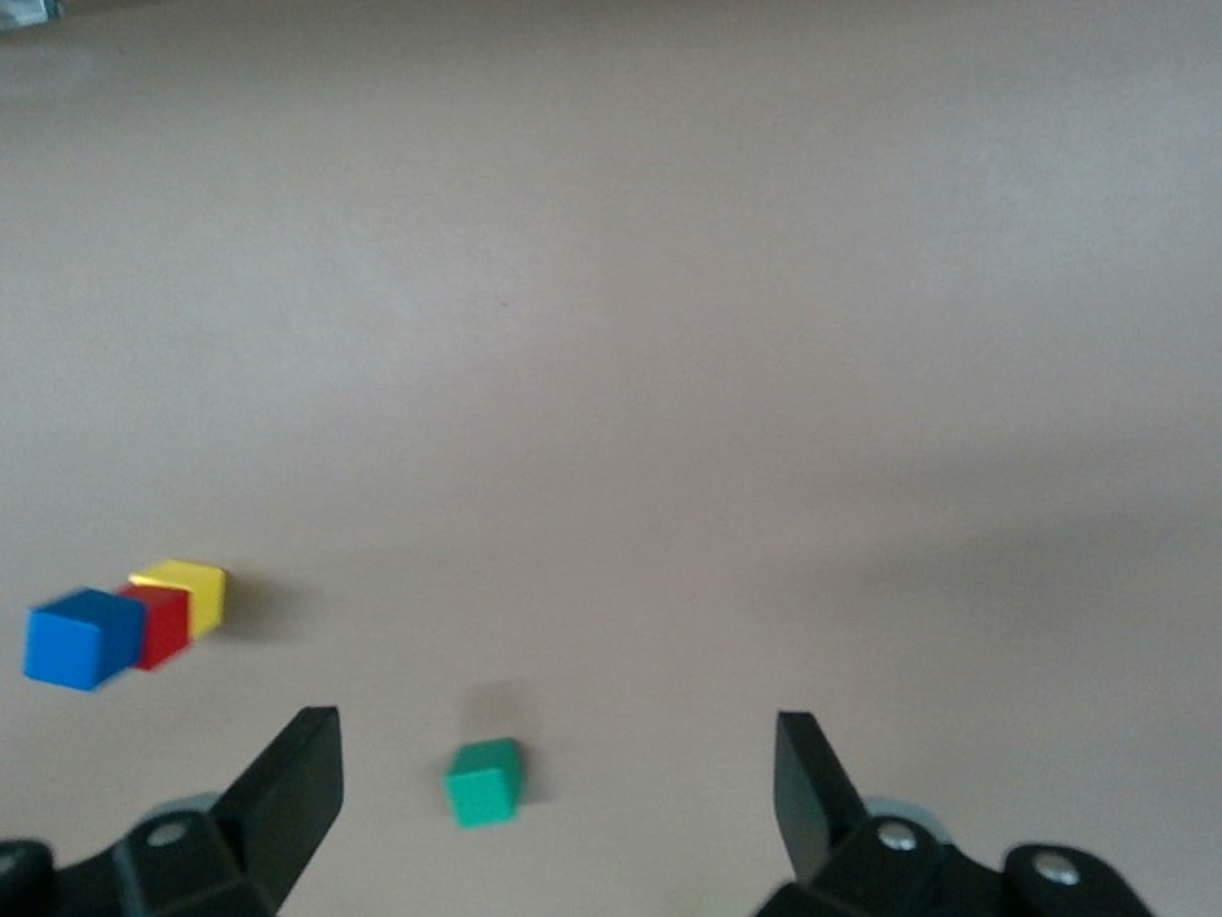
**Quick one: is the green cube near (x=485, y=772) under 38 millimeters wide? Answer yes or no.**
No.

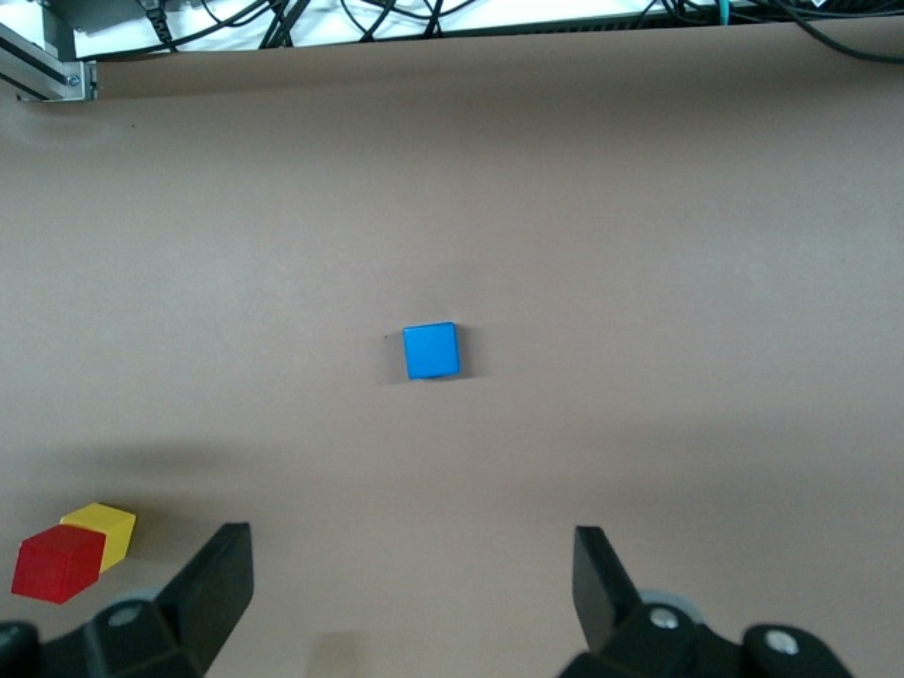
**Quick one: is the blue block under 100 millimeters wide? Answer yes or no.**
Yes.

